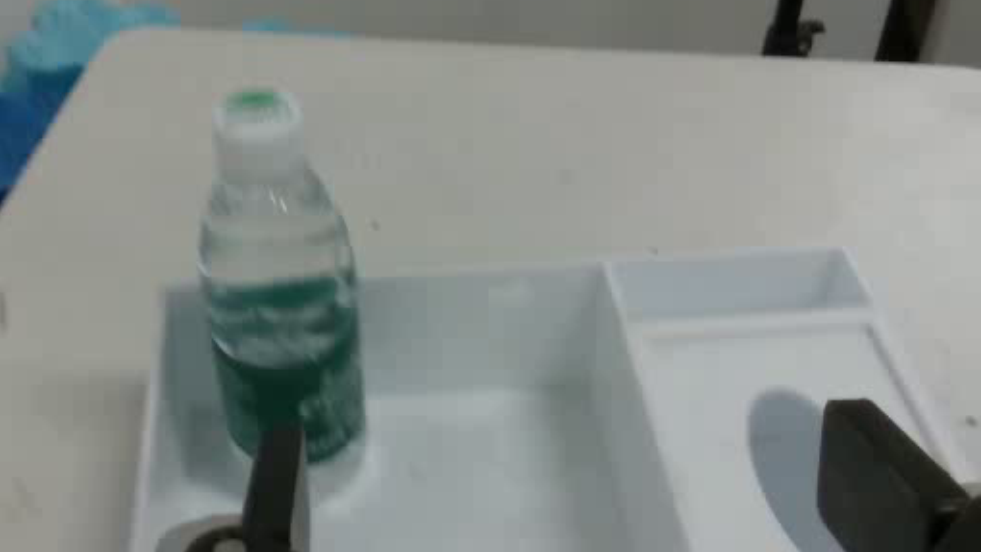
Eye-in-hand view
The real width of the white cap is roughly 0.028 meters.
The white cap appears at a camera distance of 0.389 meters.
